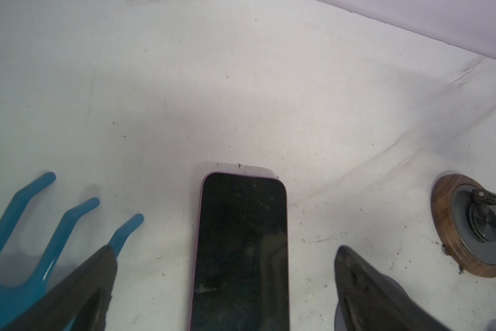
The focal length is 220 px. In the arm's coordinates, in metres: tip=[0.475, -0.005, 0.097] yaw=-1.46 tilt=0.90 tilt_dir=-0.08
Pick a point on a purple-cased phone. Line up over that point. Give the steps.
Purple-cased phone: at (242, 245)
Where the gripper would land: (206, 249)
Gap right in the picture ≈ 0.026 m
Gap up in the picture ≈ 0.002 m
Picture right, in the arm's axes = (cos(yaw), sin(yaw)) = (cos(-1.46), sin(-1.46)) = (0.111, -0.994)
Picture up, in the arm's axes = (-sin(yaw), cos(yaw)) = (0.994, 0.111)
Move = gap right × picture right + gap up × picture up = 0.026 × (0.111, -0.994) + 0.002 × (0.994, 0.111) = (0.005, -0.026) m
Target = tip + move = (0.475, -0.005) + (0.005, -0.026) = (0.480, -0.031) m
Distance to move = √(0.005² + (-0.026)²) = 0.026 m
Already lined up (within 0.02 m)? 0.026 ≥ 0.02, so no
